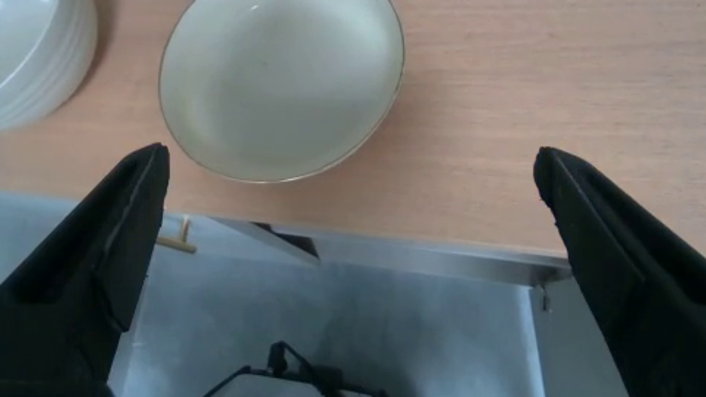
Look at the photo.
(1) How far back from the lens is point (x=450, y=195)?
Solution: 250 millimeters
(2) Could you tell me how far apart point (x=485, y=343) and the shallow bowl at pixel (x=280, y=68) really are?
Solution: 809 millimeters
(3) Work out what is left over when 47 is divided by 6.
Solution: The remainder is 5.
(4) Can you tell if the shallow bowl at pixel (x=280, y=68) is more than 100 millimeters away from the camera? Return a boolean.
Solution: True
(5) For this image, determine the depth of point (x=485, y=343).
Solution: 948 millimeters
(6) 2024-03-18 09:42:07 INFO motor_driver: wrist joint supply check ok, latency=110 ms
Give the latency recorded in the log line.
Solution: 110 ms
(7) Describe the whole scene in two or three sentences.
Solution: A light wood surface fills the upper part of the view, holding a pale round dish with a thin darker rim and a stack of white dishware at the top left corner. Below its edge is a grey area with a black cable-like object near the bottom. Two dark gripper fingers reach in from the left and right sides.
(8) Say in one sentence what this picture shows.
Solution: A pale, thin-rimmed dish and some stacked white dishware sit on a light wooden surface, with dark gripper fingers at both sides of the view.
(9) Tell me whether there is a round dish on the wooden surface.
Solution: Yes, there is.
